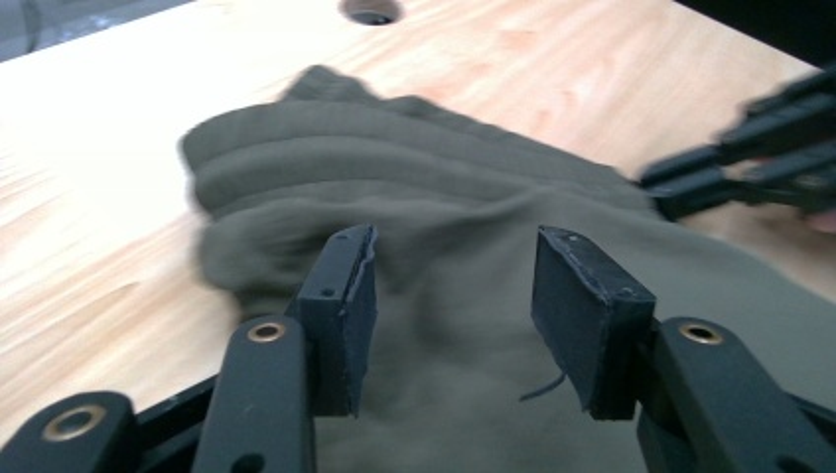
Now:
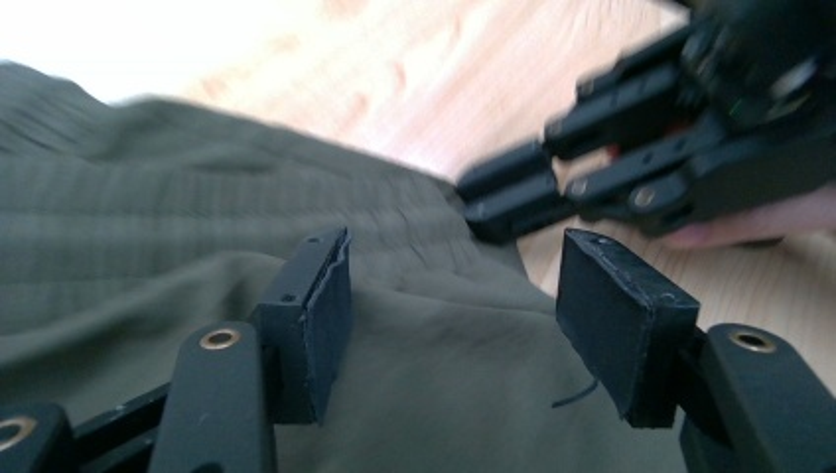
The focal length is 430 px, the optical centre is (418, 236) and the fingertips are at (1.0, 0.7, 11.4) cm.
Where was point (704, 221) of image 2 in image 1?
out of view
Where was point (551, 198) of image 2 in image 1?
[722, 187]
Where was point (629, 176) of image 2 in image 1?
[795, 171]
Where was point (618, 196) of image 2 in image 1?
[784, 181]
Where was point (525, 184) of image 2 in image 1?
[699, 174]
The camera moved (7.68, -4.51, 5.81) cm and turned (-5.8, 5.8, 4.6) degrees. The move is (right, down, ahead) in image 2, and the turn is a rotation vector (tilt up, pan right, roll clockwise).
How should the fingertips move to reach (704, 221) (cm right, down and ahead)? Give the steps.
Match in image 1: out of view, so can't triangulate
Depth by eye ≈ 13.7 cm
Right of the camera = (x − centre x) × depth / focal length = (704 − 418) × 13.7 / 430 = 9.1 cm
Down from the camera = (y − centre y) × depth / focal length = (221 − 236) × 13.7 / 430 = -0.5 cm
Offset = (right, down, depth) − fingertips = (9.1, -0.5, 13.7) − (1.0, 0.7, 11.4) = (8.1, -1.2, 2.3) cm
Is that point where the fingertips would close? no
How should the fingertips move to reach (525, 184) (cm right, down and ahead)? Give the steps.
Match in image 1: (699, 174)
Lens distortion: small
Corrected for the turn = (699, 174) rotated by (5.8, -5.8, -4.6) degrees = (639, 114)
Shift in x = 639 − 525 = 114 px
Pixels from centre = 639 − 418 = 221 px
Depth = (focal length × move right − pixels from centre × move ahead) / shift = (430 × 7.68 − 221 × 5.81) / 114 = (3302.4 − 1284.01) / 114 = 2018.39 / 114 = 17.7 cm
Right of the camera = (x − centre x) × depth / focal length = (525 − 418) × 17.7 / 430 = 4.4 cm
Down from the camera = (y − centre y) × depth / focal length = (184 − 236) × 17.7 / 430 = -2.1 cm
Offset = (right, down, depth) − fingertips = (4.4, -2.1, 17.7) − (1.0, 0.7, 11.4) = (3.4, -2.8, 6.3) cm
Is that point where the fingertips would close? no
